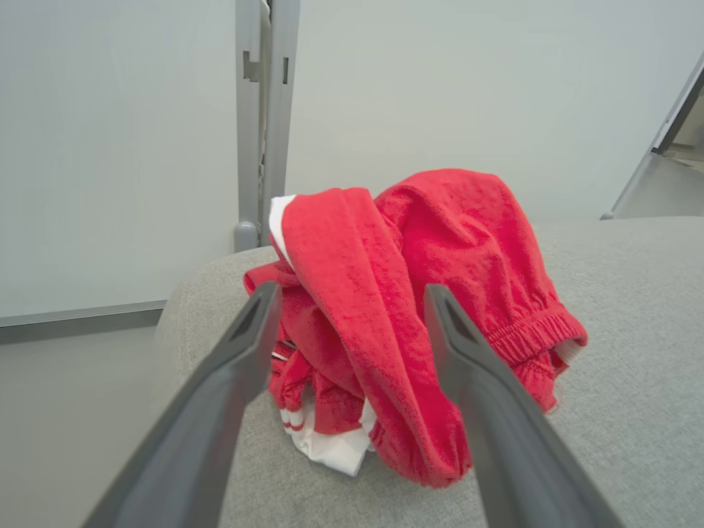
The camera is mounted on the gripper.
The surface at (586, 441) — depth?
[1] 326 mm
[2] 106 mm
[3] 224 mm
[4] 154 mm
[3]
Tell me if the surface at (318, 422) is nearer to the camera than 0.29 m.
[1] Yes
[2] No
[1]
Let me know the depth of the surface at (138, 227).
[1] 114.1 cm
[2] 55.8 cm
[2]
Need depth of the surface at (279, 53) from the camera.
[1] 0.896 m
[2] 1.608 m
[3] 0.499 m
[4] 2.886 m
[3]
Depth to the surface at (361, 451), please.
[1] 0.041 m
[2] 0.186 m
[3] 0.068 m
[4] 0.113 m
[2]
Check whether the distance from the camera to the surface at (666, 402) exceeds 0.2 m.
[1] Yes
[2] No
[1]
